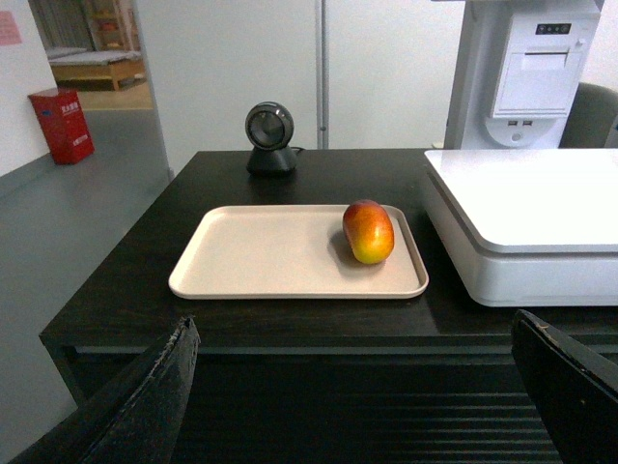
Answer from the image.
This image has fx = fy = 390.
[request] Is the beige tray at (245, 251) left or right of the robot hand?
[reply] left
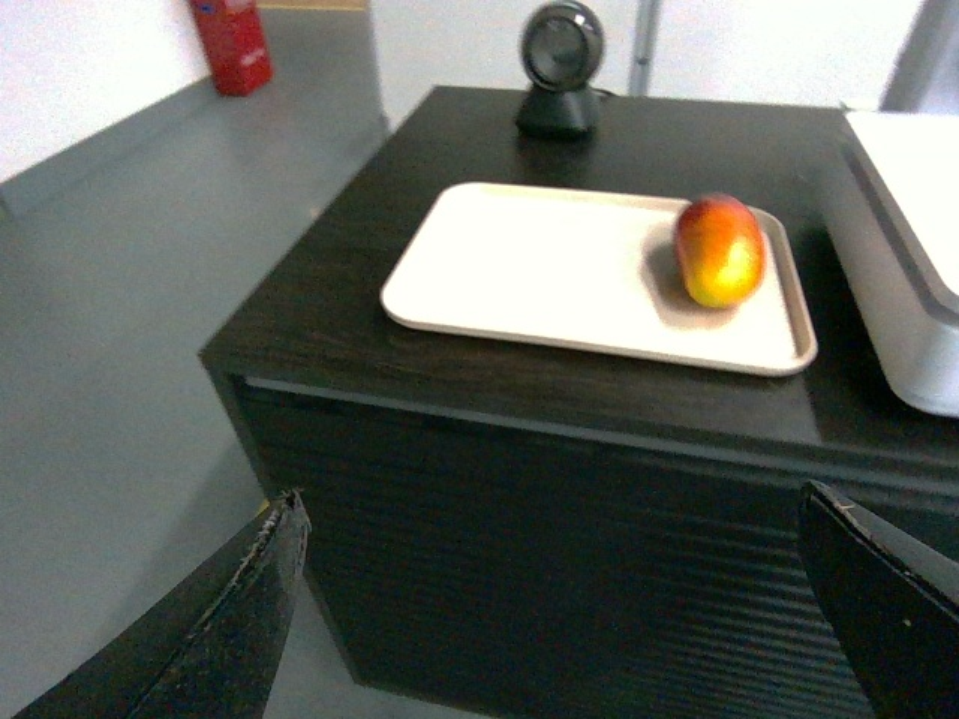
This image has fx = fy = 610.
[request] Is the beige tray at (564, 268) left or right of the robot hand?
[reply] right
